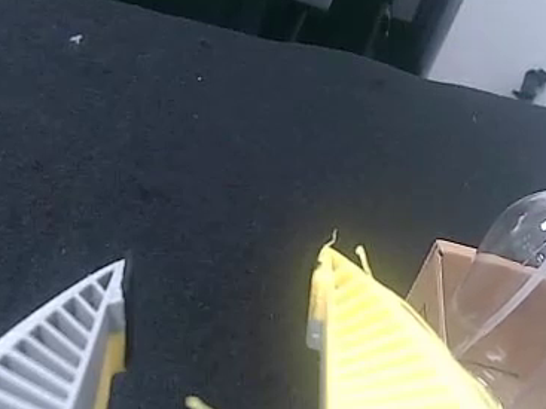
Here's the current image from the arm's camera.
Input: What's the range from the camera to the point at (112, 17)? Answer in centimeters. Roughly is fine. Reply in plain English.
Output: The point at (112, 17) has a depth from the camera of 51 cm.
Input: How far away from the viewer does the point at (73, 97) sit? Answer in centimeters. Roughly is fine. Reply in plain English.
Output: The distance from the camera to the point at (73, 97) is 43 cm.
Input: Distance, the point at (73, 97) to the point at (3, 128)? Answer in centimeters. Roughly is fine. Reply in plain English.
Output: The distance from the point at (73, 97) to the point at (3, 128) is 6 cm.
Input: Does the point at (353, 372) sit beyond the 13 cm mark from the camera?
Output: no
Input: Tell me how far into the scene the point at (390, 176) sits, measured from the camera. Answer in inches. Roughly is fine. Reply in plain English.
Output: From the lens, the point at (390, 176) is about 18 in away.
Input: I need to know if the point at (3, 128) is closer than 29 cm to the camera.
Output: no
